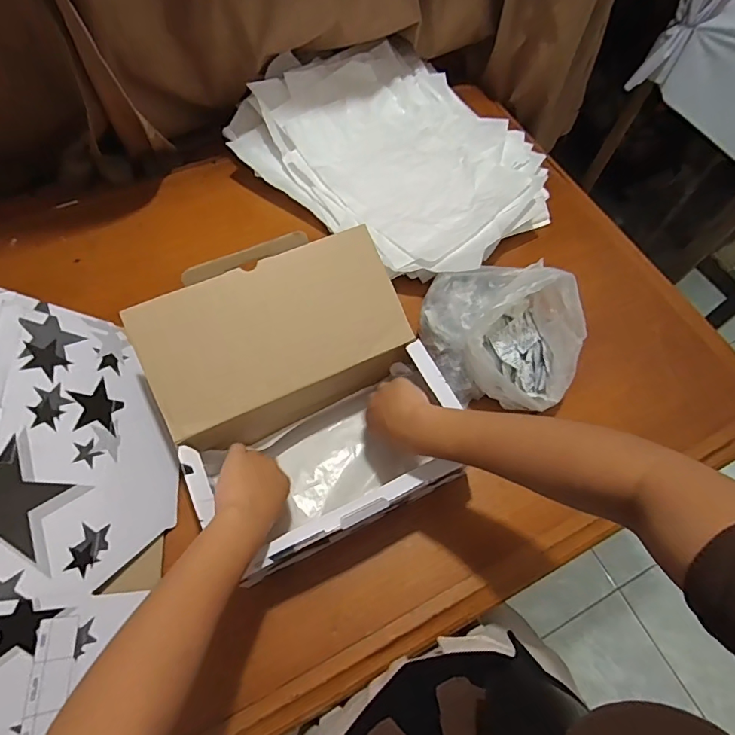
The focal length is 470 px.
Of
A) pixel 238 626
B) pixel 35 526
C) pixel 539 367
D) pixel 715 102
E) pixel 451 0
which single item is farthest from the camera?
pixel 715 102

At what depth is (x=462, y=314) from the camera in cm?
57.4

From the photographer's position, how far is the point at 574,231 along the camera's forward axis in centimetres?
72.9

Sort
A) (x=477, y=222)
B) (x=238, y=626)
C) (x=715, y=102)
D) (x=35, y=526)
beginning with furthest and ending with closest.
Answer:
(x=715, y=102) → (x=477, y=222) → (x=238, y=626) → (x=35, y=526)

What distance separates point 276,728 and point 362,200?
2.164 ft

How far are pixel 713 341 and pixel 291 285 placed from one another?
0.585 m

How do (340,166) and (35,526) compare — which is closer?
(35,526)

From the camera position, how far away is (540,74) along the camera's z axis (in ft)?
2.601

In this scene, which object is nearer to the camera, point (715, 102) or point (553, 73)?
point (553, 73)

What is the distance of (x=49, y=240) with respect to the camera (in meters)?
0.702

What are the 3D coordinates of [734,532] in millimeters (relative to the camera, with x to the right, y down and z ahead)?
(189, 85, 243)

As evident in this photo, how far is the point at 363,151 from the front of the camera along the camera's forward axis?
2.497 ft

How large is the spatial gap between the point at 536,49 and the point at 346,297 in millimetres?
580

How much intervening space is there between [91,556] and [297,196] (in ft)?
1.775

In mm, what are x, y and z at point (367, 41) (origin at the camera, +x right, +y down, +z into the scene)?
(1, -537, 780)

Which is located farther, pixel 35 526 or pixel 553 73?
pixel 553 73

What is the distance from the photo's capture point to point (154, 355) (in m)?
0.478

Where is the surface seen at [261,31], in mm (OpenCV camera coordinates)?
(-146, -464, 653)

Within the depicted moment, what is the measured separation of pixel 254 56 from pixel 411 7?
252 millimetres

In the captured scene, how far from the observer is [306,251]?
521 millimetres

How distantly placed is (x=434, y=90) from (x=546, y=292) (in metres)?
0.472

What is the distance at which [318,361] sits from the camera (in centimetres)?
52.8

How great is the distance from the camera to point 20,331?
47.3 centimetres
